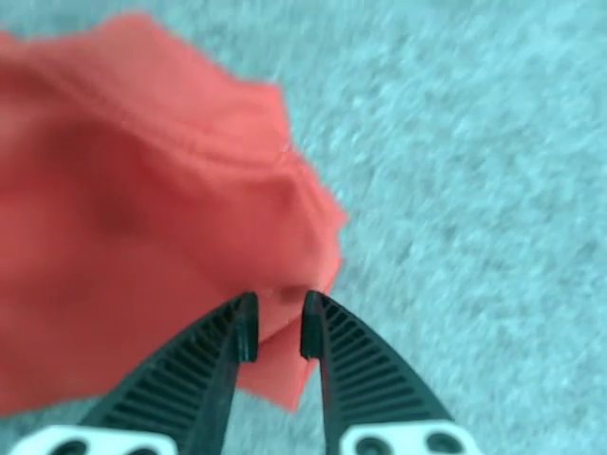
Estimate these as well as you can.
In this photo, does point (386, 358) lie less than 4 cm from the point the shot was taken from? no
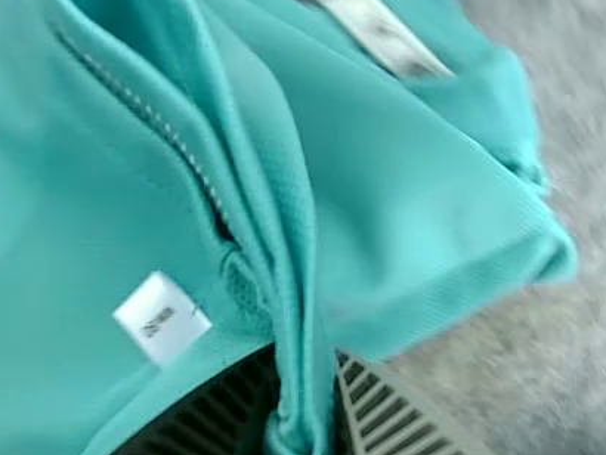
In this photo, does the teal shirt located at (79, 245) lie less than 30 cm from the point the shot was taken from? yes
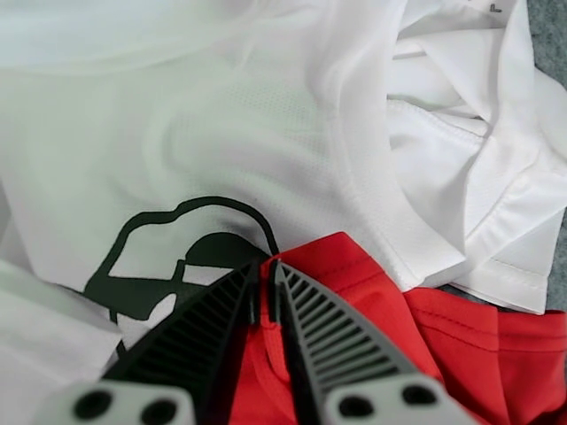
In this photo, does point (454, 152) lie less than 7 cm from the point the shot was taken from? no
